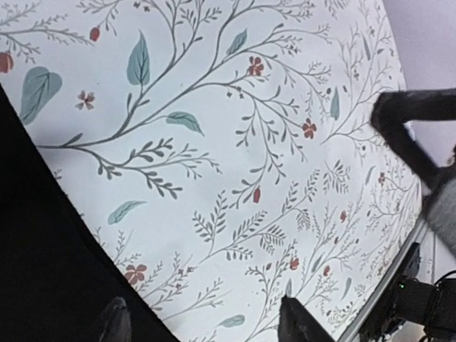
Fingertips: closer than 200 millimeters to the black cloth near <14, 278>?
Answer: yes
